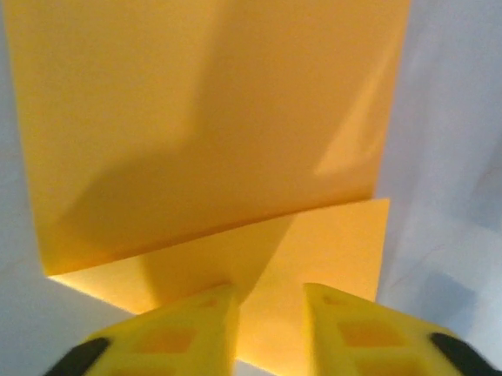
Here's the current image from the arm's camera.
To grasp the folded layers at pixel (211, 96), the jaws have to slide left.
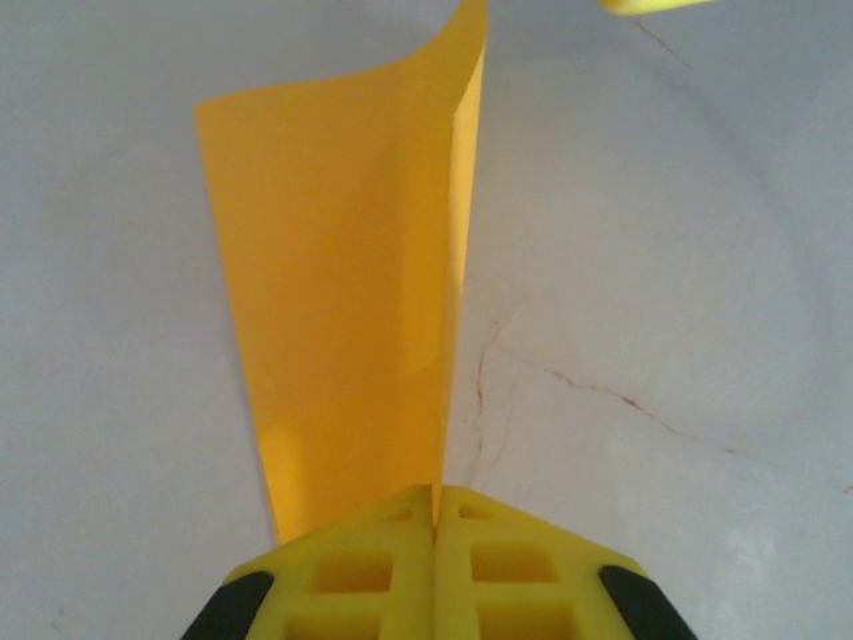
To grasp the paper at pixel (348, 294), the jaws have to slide left.
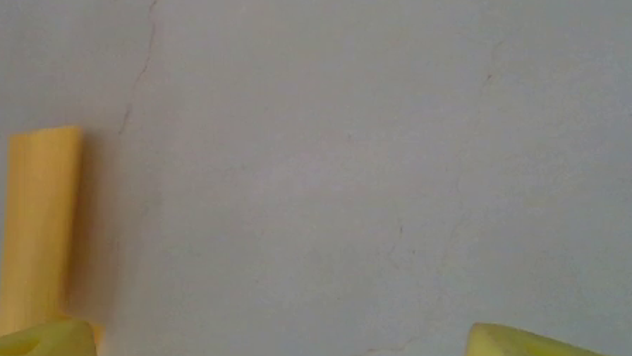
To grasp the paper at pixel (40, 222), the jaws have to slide left.
